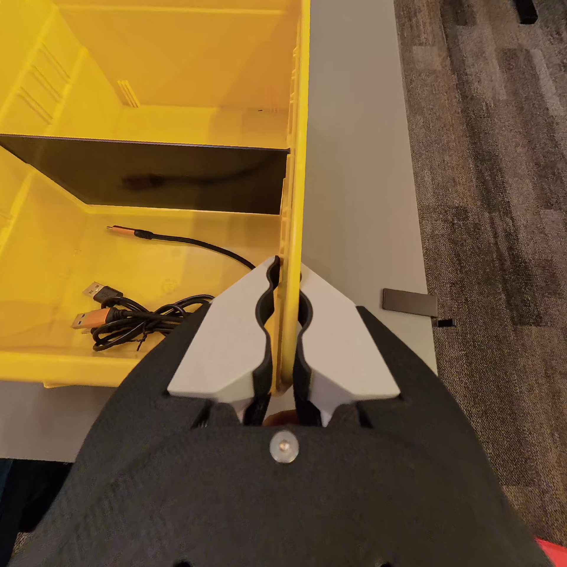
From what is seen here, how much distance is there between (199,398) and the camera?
6.3 cm

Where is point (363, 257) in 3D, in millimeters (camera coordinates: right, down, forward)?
(72, -23, 214)

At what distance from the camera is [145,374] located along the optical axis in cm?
6.8

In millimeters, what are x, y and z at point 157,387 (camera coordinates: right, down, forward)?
(-34, 28, 65)

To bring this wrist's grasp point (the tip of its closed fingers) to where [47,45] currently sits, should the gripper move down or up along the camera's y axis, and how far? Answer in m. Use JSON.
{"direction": "up", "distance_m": 0.168}

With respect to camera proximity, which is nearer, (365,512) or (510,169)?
(365,512)

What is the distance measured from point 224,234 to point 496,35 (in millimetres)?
2110

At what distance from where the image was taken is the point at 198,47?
0.209m

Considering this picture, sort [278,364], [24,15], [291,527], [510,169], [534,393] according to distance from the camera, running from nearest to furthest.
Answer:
[291,527] → [278,364] → [24,15] → [534,393] → [510,169]

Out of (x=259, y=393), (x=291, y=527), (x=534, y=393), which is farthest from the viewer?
(x=534, y=393)

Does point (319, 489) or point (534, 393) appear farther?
point (534, 393)

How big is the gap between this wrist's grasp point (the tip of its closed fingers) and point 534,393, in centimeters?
114.6

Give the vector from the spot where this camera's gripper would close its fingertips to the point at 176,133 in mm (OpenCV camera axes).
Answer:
(-111, -139, 93)

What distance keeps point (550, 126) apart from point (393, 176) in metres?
1.595

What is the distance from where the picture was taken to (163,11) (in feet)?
0.620

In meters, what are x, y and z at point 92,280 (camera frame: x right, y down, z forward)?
(-0.166, -0.003, 0.207)

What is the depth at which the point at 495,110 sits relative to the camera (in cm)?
116.0

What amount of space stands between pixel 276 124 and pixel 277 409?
0.273 m

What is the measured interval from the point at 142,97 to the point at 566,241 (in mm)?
1483

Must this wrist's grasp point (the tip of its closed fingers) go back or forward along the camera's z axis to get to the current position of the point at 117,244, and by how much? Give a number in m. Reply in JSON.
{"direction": "forward", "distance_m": 0.063}

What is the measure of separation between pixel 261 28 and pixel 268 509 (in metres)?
0.294

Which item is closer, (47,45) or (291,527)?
(291,527)

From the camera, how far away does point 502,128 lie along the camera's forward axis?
3.704 feet

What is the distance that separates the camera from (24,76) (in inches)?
6.70

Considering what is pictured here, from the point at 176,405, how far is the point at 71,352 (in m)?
0.154

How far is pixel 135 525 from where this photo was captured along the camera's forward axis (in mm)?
40

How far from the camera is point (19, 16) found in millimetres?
165
